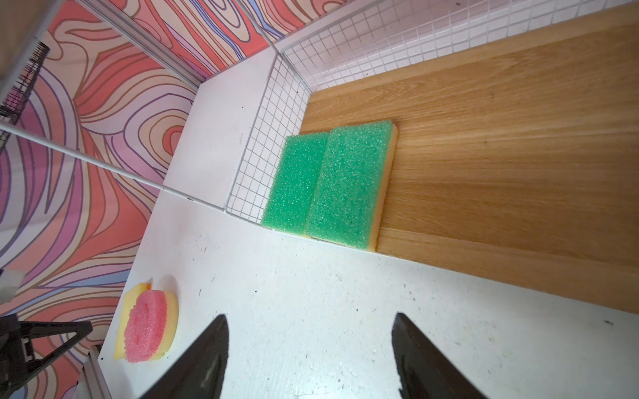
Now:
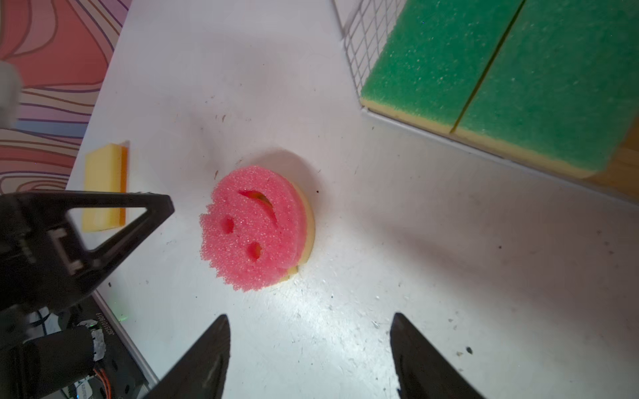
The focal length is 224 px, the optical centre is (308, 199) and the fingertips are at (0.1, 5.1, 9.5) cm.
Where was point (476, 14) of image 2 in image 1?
[303, 172]
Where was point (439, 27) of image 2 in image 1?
[290, 182]
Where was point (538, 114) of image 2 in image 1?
[334, 221]
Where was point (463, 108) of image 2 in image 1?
[303, 224]
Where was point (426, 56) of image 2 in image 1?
[286, 197]
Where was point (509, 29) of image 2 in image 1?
[317, 178]
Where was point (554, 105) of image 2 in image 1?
[339, 215]
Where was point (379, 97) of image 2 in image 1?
[269, 224]
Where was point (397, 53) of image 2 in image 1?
[274, 198]
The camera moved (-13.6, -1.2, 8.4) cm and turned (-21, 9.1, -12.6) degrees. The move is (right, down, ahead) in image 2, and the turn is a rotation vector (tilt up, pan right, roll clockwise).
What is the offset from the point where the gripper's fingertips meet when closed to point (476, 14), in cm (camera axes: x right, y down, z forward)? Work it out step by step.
Same point in image 1: (303, 172)
Lens distortion: small
Corrected for the turn = (303, 172) rotated by (21, -9.1, 12.6) degrees = (281, 75)
Parallax in x = 281 - 476 = -195 px
Pixels from centre = 281 - 308 = -27 px
Depth = (focal length · move right - pixels from centre · move ahead) / parallax = (224 · (-13.6) - (-27) · 8.4) / (-195) = (-3046.4 - (-226.8)) / (-195) = -2819.6 / (-195) = 14.5 cm
Right of the camera ≈ 10.9 cm
Down from the camera ≈ -11.2 cm
Offset = (right, down, depth) - fingertips = (10.9, -11.2, 14.5) - (0.1, 5.1, 9.5) = (10.8, -16.3, 5.0) cm
Is that point where the fingertips would close? no
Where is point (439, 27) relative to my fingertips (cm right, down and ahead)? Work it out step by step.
Same point in image 1: (290, 182)
Lens distortion: small
Corrected for the turn = (290, 182) rotated by (21, -9.1, 12.6) degrees = (264, 83)
Parallax in x = 264 - 439 = -175 px
Pixels from centre = 264 - 308 = -44 px
Depth = (focal length · move right - pixels from centre · move ahead) / parallax = (224 · (-13.6) - (-44) · 8.4) / (-175) = (-3046.4 - (-369.6)) / (-175) = -2676.8 / (-175) = 15.3 cm
Right of the camera ≈ 9.0 cm
Down from the camera ≈ -11.0 cm
Offset = (right, down, depth) - fingertips = (9.0, -11.0, 15.3) - (0.1, 5.1, 9.5) = (8.9, -16.1, 5.8) cm
Is that point where the fingertips would close? no
